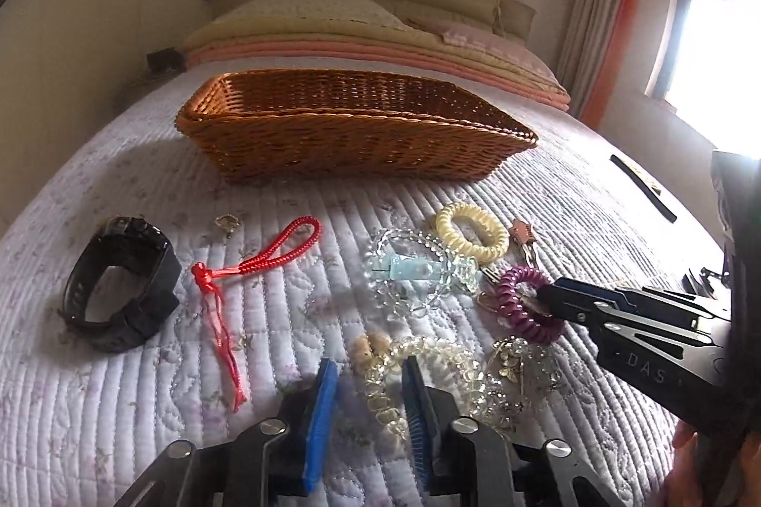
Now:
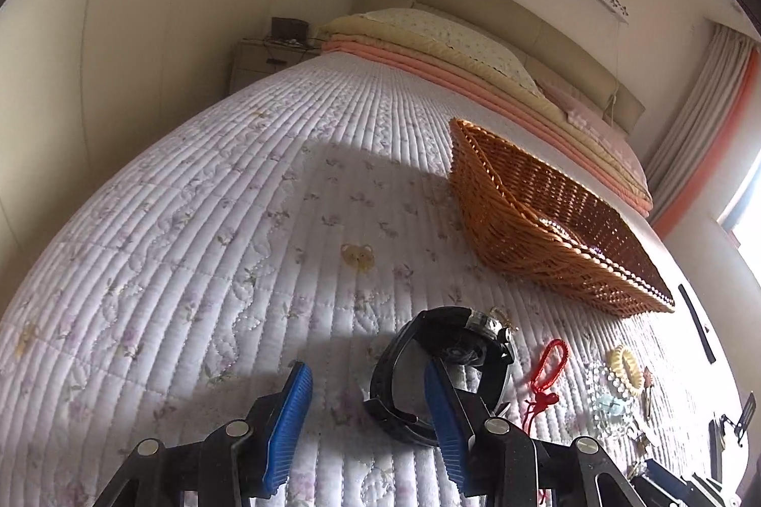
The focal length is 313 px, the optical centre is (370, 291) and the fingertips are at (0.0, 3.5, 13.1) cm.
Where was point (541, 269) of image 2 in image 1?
[281, 158]
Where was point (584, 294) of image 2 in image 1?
[377, 166]
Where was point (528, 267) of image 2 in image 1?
[265, 163]
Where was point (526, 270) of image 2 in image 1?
[267, 167]
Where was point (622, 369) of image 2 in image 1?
[461, 230]
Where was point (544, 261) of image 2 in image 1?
[270, 148]
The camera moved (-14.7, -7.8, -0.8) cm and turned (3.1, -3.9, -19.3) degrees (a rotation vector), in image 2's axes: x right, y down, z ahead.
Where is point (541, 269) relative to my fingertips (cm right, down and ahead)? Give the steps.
In image 1: (281, 158)
Lens distortion: too large to triangulate
Depth ≈ 20.9 cm
Right of the camera ≈ 12.8 cm
Down from the camera ≈ -1.7 cm
Offset = (right, down, depth) - fingertips = (12.8, -1.7, 20.9) - (0.0, 3.5, 13.1) = (12.8, -5.2, 7.8) cm
If I closed now, would that point be between the fingertips? no
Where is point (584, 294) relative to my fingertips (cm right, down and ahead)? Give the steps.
In image 1: (377, 166)
Lens distortion: too large to triangulate
Depth ≈ 23.5 cm
Right of the camera ≈ 19.4 cm
Down from the camera ≈ 0.3 cm
Offset = (right, down, depth) - fingertips = (19.4, 0.3, 23.5) - (0.0, 3.5, 13.1) = (19.4, -3.2, 10.4) cm
If I closed now, would that point be between the fingertips? no
